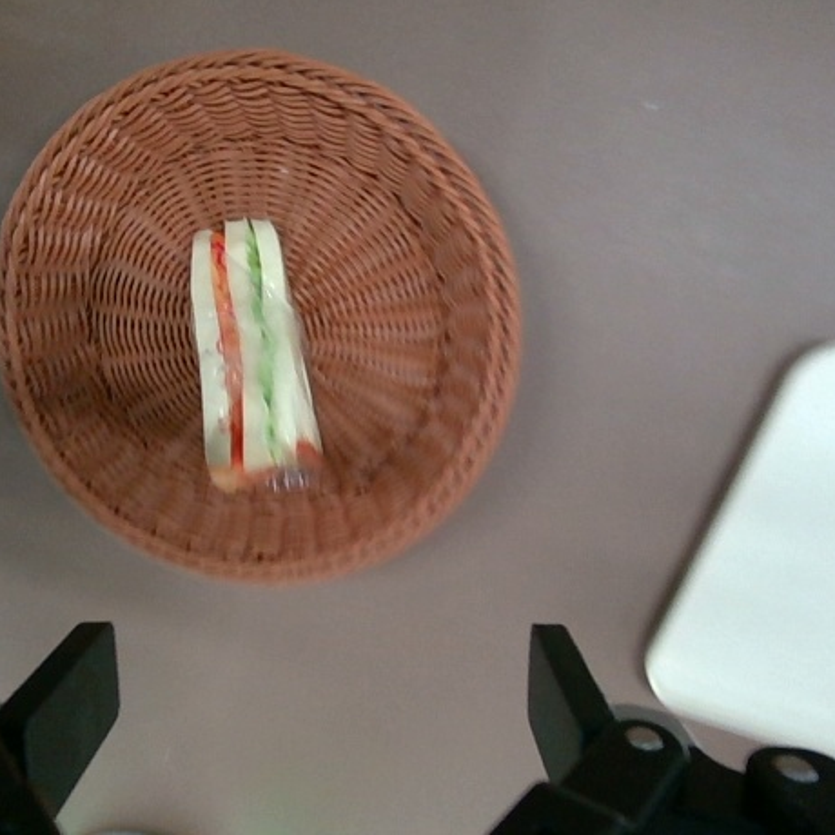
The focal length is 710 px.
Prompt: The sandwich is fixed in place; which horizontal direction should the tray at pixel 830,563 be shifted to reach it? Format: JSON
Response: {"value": "left"}

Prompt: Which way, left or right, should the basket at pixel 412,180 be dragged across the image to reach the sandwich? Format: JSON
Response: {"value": "left"}

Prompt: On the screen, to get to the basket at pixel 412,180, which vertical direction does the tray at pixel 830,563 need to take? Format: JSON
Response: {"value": "up"}

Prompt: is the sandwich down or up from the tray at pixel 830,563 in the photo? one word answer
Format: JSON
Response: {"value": "up"}

